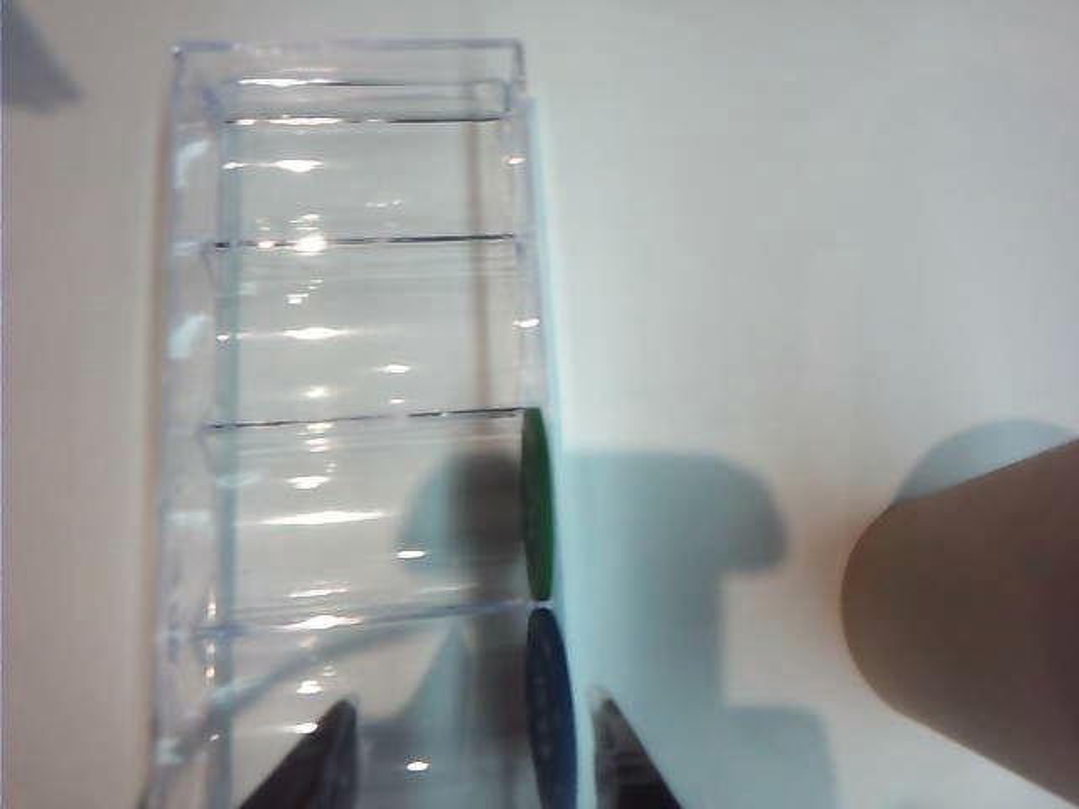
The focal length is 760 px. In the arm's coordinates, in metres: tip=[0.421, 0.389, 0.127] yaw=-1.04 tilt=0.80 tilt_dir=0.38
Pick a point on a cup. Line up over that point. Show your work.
Cup: at (970, 626)
Spot straight below the gripper: (459, 652)
Gap right in the picture ≈ 0.079 m
Gap up in the picture ≈ 0.010 m
Picture right, in the arm's axes = (cos(yaw), sin(yaw)) = (cos(-1.04), sin(-1.04)) = (0.506, -0.862)
Picture up, in the arm's axes = (-sin(yaw), cos(yaw)) = (0.862, 0.506)
Move = gap right · picture right + gap up · picture up = 0.079 · (0.506, -0.862) + 0.010 · (0.862, 0.506) = (0.049, -0.063) m
New position = tip + move = (0.421, 0.389) + (0.049, -0.063) = (0.470, 0.326) m
Distance to move = √(0.049² + (-0.063)²) = 0.080 m
Already lined up (within 0.02 m)? 0.080 ≥ 0.02, so no
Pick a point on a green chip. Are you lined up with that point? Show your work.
Green chip: at (536, 503)
Spot straight below the gripper: (459, 652)
Gap right in the picture ≈ 0.012 m
Gap up in the picture ≈ 0.029 m
Picture right, in the arm's axes = (cos(yaw), sin(yaw)) = (cos(-1.04), sin(-1.04)) = (0.506, -0.862)
Picture up, in the arm's axes = (-sin(yaw), cos(yaw)) = (0.862, 0.506)
Move = gap right · picture right + gap up · picture up = 0.012 · (0.506, -0.862) + 0.029 · (0.862, 0.506) = (0.031, 0.004) m
New position = tip + move = (0.421, 0.389) + (0.031, 0.004) = (0.452, 0.393) m
Distance to move = √(0.031² + 0.004²) = 0.031 m
Lined up (within 0.02 m)? 0.031 ≥ 0.02, so no
